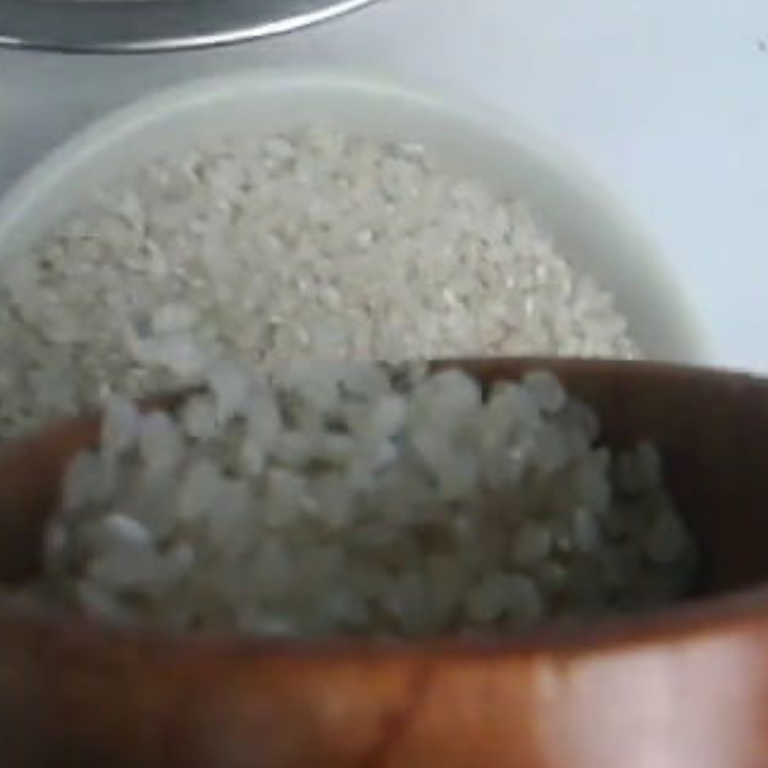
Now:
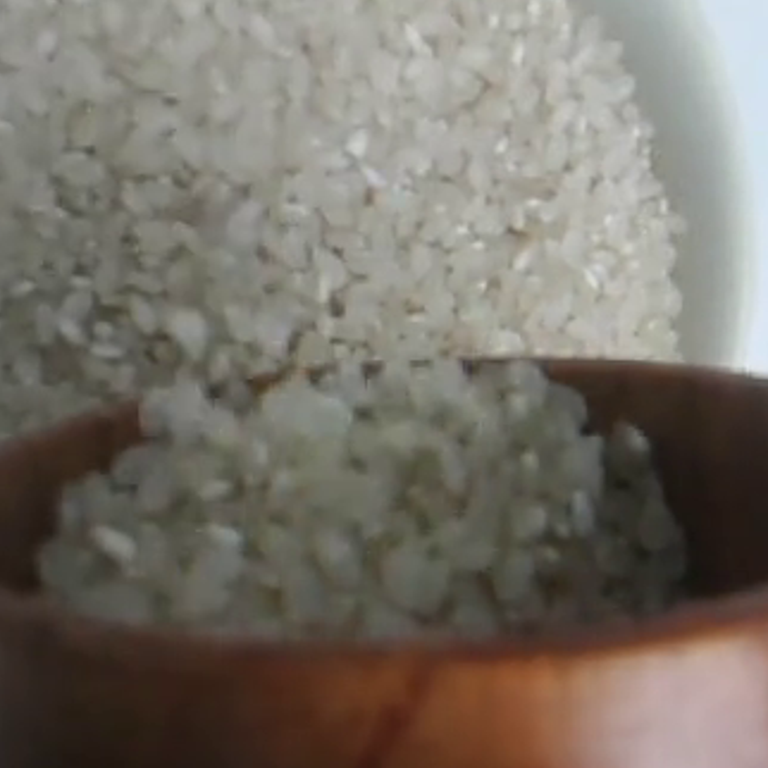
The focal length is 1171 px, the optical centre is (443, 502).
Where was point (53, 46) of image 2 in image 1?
[186, 316]
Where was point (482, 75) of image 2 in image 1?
[511, 320]
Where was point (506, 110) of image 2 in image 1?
[531, 345]
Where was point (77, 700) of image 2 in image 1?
on the gripper
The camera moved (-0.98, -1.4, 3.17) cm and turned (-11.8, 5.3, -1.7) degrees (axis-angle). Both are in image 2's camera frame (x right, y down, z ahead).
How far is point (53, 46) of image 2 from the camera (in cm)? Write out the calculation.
Same point in image 1: (186, 316)
Lens distortion: small
Without the rotation = (186, 316) rotated by (11.8, -5.3, 1.7) degrees = (61, 38)
Shift in x = 61 - 53 = 8 px, too small to triangulate
Depth ≈ 13.3 cm
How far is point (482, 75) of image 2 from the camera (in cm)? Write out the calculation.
Same point in image 1: (511, 320)
Lens distortion: small
Without the rotation = (511, 320) rotated by (11.8, -5.3, 1.7) degrees = (412, 62)
Shift in x = 412 - 482 = -70 px
Pixels from centre = 412 - 443 = -31 px
Depth = (focal length × move right - pixels from centre × move ahead) / shift = (1171 × (-0.98) - (-31) × 3.17) / (-70) = (-1147.58 - (-98.27)) / (-70) = -1049.31 / (-70) = 15.0 cm
